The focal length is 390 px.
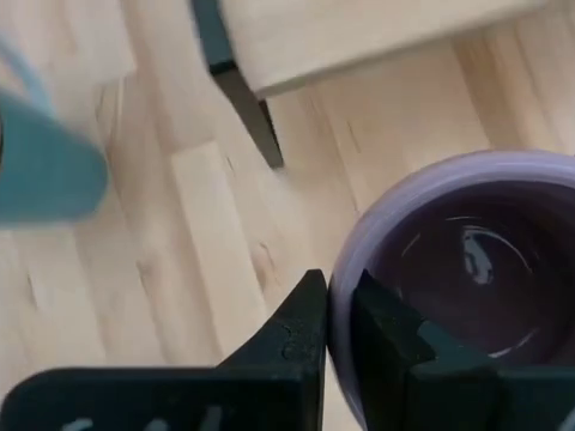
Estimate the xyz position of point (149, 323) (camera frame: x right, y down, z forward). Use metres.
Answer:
(-0.110, 0.087, 0.311)

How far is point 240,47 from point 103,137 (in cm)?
20.7

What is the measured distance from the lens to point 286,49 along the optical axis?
0.168 meters

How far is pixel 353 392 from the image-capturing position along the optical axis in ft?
0.286

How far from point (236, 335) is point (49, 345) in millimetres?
154

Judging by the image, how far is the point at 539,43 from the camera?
0.301 meters

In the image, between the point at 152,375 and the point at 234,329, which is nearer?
the point at 152,375

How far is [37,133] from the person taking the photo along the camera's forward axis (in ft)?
0.797

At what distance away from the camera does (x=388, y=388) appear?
2.74 inches

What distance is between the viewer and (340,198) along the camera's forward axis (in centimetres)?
30.6

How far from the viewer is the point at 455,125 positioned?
0.303 meters

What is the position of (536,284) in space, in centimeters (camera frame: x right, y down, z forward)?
(8.2, 2.3, 12.2)

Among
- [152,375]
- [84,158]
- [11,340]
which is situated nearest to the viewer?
[152,375]

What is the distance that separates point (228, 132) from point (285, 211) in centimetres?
8.1

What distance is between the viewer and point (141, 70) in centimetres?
32.9

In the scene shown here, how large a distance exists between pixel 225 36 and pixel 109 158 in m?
0.229

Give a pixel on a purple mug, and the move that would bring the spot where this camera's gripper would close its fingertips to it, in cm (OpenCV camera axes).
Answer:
(521, 263), offset (6.3, -0.3, 1.6)

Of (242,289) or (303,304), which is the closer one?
(303,304)
